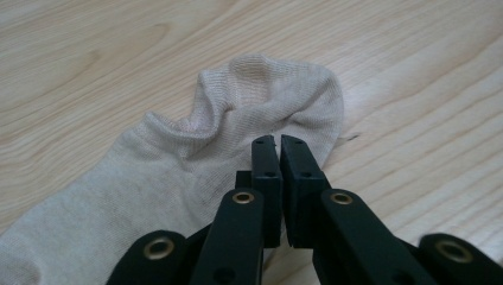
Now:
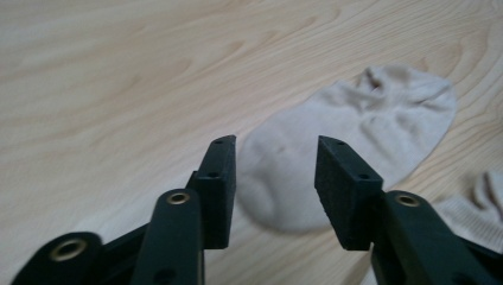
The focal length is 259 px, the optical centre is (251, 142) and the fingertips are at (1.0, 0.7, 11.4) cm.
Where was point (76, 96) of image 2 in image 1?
[16, 85]
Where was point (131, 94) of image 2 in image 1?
[88, 78]
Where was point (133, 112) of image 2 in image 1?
[90, 105]
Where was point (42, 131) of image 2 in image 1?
out of view
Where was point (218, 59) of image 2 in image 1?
[207, 21]
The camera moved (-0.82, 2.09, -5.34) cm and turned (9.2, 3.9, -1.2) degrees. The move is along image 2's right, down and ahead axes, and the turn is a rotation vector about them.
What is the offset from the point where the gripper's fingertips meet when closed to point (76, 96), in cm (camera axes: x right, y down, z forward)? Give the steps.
Match in image 1: (16, 85)
Lens distortion: small
Without the rotation = (16, 85) rotated by (-9.2, -3.9, 1.2) degrees = (-11, 120)
Disparity in x = -11 - 76 = -87 px
Pixels from centre = -11 - 251 = -262 px
Depth = (focal length * move right - pixels from centre * move ahead) / disparity = (259 * (-0.82) - (-262) * (-5.34)) / (-87) = (-212.38 - 1399.08) / (-87) = -1611.46 / (-87) = 18.5 cm
Right of the camera ≈ -12.7 cm
Down from the camera ≈ -3.3 cm
Offset = (right, down, depth) - fingertips = (-12.7, -3.3, 18.5) - (1.0, 0.7, 11.4) = (-13.7, -4.0, 7.1) cm
Between the fingers? no
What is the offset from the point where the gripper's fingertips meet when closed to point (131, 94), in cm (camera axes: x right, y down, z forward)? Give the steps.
Match in image 1: (88, 78)
Lens distortion: small
Without the rotation = (88, 78) rotated by (-9.2, -3.9, 1.2) degrees = (68, 115)
Disparity in x = 68 - 131 = -63 px
Pixels from centre = 68 - 251 = -183 px
Depth = (focal length * move right - pixels from centre * move ahead) / disparity = (259 * (-0.82) - (-183) * (-5.34)) / (-63) = (-212.38 - 977.22) / (-63) = -1189.6 / (-63) = 18.9 cm
Right of the camera ≈ -8.9 cm
Down from the camera ≈ -3.6 cm
Offset = (right, down, depth) - fingertips = (-8.9, -3.6, 18.9) - (1.0, 0.7, 11.4) = (-9.9, -4.3, 7.5) cm
Between the fingers? no
